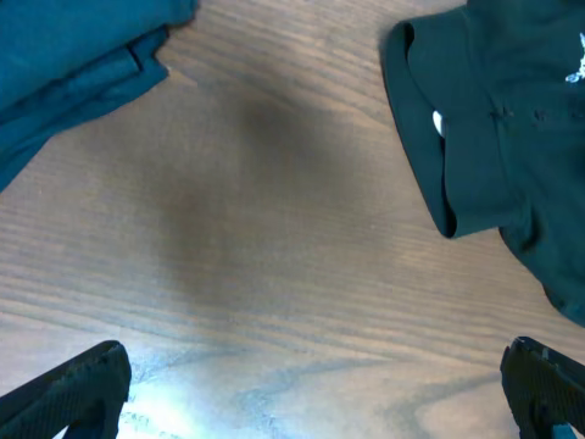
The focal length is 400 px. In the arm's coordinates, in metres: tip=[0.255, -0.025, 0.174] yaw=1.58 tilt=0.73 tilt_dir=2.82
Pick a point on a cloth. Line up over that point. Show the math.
Cloth: at (61, 54)
Where the gripper would land: (235, 327)
Gap right in the picture ≈ -0.112 m
Gap up in the picture ≈ 0.151 m
Picture right, in the arm's axes = (cos(yaw), sin(yaw)) = (cos(1.58), sin(1.58)) = (-0.009, 1.000)
Picture up, in the arm's axes = (-sin(yaw), cos(yaw)) = (-1.000, -0.009)
Move = gap right * picture right + gap up * picture up = -0.112 * (-0.009, 1.000) + 0.151 * (-1.000, -0.009) = (-0.150, -0.113) m
Target = tip + move = (0.255, -0.025) + (-0.150, -0.113) = (0.105, -0.138) m
Length of the move = sqrt((-0.150)^2 + (-0.113)^2) = 0.188 m
Lined up before the move (within 0.02 m)? 0.188 >= 0.02, so no
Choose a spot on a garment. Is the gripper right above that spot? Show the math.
Garment: at (560, 79)
Where the gripper would land: (235, 327)
Gap right in the picture ≈ 0.282 m
Gap up in the picture ≈ 0.225 m
Picture right, in the arm's axes = (cos(yaw), sin(yaw)) = (cos(1.58), sin(1.58)) = (-0.009, 1.000)
Picture up, in the arm's axes = (-sin(yaw), cos(yaw)) = (-1.000, -0.009)
Move = gap right * picture right + gap up * picture up = 0.282 * (-0.009, 1.000) + 0.225 * (-1.000, -0.009) = (-0.228, 0.280) m
Target = tip + move = (0.255, -0.025) + (-0.228, 0.280) = (0.027, 0.255) m
Length of the move = sqrt((-0.228)^2 + 0.280^2) = 0.361 m
Lined up (within 0.02 m)? 0.361 >= 0.02, so no
